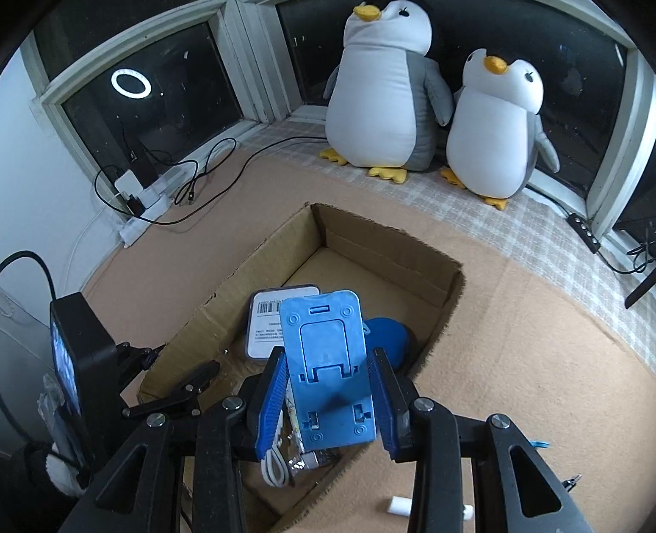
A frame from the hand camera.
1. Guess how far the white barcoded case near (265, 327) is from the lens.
Measured from the camera, the white barcoded case near (265, 327) is 0.22 metres away.
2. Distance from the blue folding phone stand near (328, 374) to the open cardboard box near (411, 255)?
The 3D distance between the open cardboard box near (411, 255) and the blue folding phone stand near (328, 374) comes to 0.15 metres.
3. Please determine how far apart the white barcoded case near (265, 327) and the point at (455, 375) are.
Straight-line distance, the white barcoded case near (265, 327) to the point at (455, 375): 0.17 metres.
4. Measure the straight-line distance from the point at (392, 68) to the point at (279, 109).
The distance of the point at (392, 68) from the point at (279, 109) is about 0.39 metres.
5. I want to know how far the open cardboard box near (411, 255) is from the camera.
The camera's distance to the open cardboard box near (411, 255) comes out to 0.22 metres.
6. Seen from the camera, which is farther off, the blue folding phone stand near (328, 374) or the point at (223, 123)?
Between the point at (223, 123) and the blue folding phone stand near (328, 374), the one that lies farther from the camera is the point at (223, 123).
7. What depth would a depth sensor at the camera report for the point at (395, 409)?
From the viewpoint of this photo, the point at (395, 409) is 0.07 metres away.
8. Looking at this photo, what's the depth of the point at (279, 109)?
Looking through the camera, the point at (279, 109) is about 0.55 metres away.
